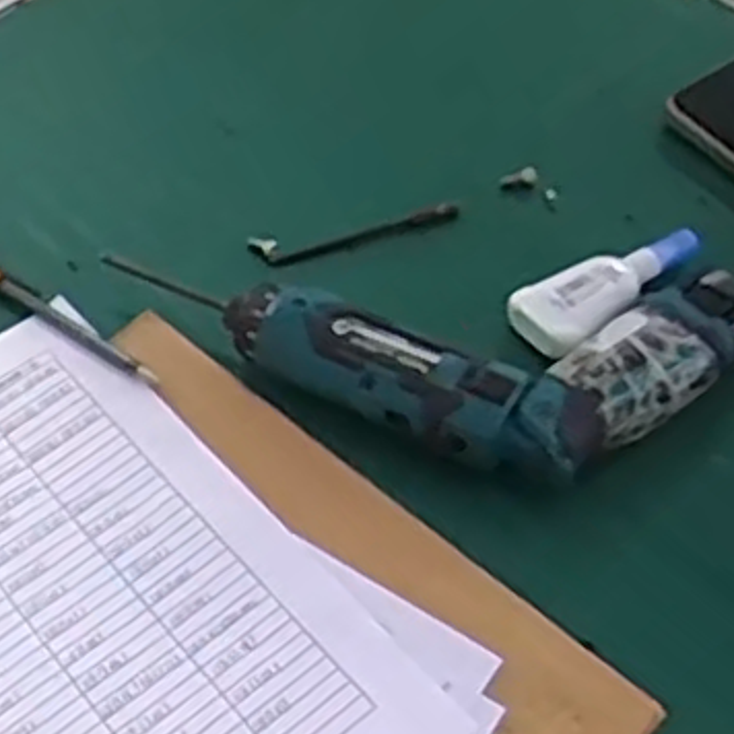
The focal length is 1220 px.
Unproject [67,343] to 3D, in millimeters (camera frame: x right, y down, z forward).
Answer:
(-145, -12, 584)

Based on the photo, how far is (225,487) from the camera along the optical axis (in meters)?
0.535

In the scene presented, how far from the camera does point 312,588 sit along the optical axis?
49.8cm

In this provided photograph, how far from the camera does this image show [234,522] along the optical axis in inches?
20.64

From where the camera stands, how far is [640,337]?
52.9 cm

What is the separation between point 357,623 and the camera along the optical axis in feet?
1.595

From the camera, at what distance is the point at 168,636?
0.493 metres

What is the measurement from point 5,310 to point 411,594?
25.5cm

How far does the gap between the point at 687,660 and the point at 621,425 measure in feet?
0.330

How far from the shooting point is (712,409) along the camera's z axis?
534 millimetres

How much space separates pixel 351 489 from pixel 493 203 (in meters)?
0.185

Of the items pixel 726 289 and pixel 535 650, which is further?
pixel 726 289

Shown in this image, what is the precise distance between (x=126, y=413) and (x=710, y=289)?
0.881 ft

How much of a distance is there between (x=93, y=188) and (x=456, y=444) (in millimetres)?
286

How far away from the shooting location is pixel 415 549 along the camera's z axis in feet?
1.662

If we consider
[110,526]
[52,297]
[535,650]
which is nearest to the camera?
[535,650]

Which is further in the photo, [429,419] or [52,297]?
[52,297]

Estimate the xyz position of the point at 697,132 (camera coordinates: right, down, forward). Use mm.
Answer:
(165, -117, 629)

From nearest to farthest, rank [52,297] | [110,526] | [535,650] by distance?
[535,650] < [110,526] < [52,297]

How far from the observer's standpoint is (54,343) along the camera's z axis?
0.585 m

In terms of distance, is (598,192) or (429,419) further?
(598,192)

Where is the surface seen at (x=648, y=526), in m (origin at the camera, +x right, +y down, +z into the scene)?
(0.116, 0.066, 0.507)

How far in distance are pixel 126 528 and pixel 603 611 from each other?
20.5 cm
